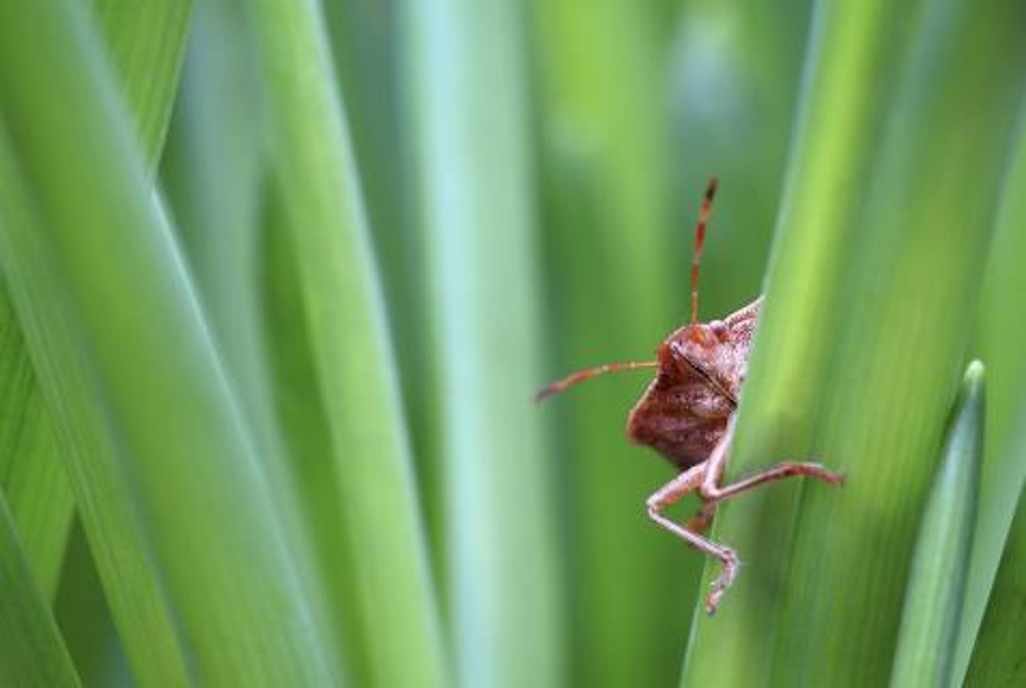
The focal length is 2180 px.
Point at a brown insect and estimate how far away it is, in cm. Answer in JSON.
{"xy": [697, 413], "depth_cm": 8.1}
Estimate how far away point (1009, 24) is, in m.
0.054
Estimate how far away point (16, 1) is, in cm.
5.2
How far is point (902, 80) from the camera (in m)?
0.055
